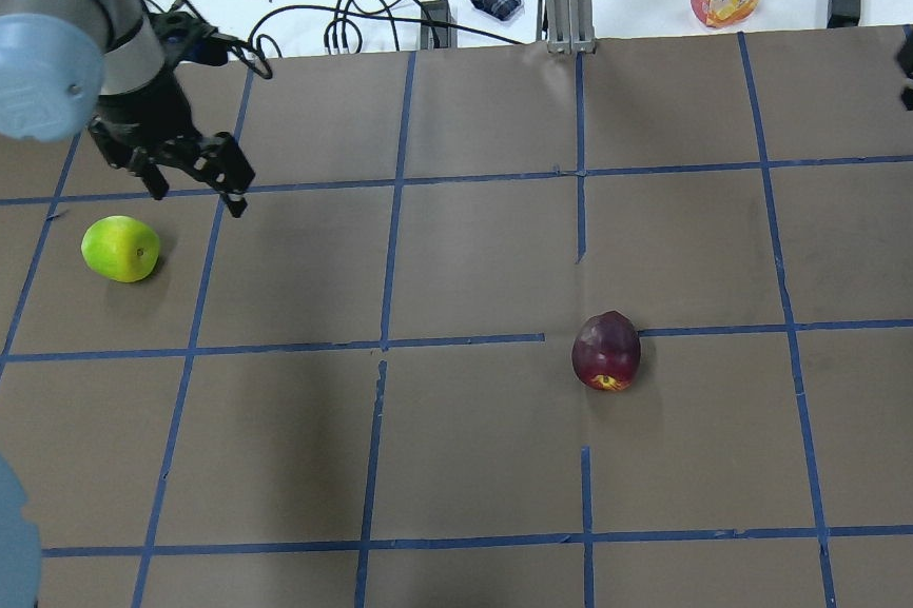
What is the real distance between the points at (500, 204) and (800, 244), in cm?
38.8
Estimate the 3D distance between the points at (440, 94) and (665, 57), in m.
0.326
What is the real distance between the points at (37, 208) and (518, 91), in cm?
68.4
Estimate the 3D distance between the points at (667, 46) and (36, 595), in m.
1.004
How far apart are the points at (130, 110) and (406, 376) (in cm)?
38.6
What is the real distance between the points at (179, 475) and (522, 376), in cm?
40.5
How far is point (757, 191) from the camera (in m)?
0.952
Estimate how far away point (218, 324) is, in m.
0.915
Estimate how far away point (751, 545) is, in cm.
77.4
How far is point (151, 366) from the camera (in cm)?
90.2
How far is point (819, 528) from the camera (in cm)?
77.5
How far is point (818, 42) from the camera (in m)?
1.051
